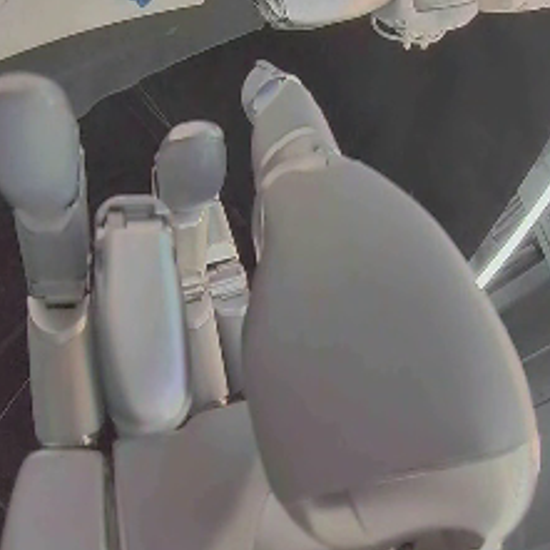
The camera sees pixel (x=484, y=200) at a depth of 96 centimeters.
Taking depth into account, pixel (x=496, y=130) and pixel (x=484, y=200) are 20 centimeters apart.
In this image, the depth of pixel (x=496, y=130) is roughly 83 centimeters.
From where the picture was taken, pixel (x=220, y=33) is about 53 centimeters away.
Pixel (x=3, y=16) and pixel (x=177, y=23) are 27 centimeters apart.
